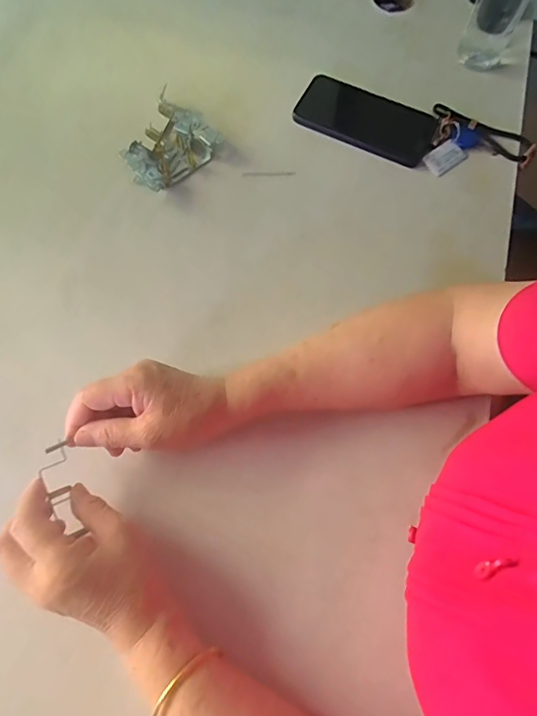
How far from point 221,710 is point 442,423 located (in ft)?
0.98

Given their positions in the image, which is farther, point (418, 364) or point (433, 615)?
point (418, 364)

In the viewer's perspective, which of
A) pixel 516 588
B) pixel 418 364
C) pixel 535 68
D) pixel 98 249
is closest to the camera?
pixel 516 588

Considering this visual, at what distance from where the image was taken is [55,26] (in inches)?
22.70

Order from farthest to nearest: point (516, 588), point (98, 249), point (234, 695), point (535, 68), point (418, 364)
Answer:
point (535, 68) → point (98, 249) → point (418, 364) → point (234, 695) → point (516, 588)

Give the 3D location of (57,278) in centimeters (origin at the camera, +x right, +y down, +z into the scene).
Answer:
(-23.5, -8.8, 49.2)

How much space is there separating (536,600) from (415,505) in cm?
18.9

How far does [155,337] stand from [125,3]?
47.6 centimetres

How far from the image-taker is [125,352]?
0.46m

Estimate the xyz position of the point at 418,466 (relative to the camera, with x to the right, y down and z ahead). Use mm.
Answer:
(142, 104, 422)

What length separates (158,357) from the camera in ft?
1.50

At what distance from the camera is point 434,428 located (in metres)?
0.43

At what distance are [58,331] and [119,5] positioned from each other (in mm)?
458

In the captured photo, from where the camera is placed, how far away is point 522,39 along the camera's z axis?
2.003 ft

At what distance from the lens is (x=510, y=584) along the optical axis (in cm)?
23.7

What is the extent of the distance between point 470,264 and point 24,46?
621mm

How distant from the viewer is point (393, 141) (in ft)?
2.02

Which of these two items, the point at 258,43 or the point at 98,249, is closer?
the point at 98,249

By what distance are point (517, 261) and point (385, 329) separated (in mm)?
726

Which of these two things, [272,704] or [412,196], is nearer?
[272,704]

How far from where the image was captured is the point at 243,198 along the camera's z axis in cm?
51.9

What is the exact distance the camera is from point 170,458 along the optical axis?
41.2 centimetres

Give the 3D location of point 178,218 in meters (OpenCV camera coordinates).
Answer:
(-0.105, -0.161, 0.515)
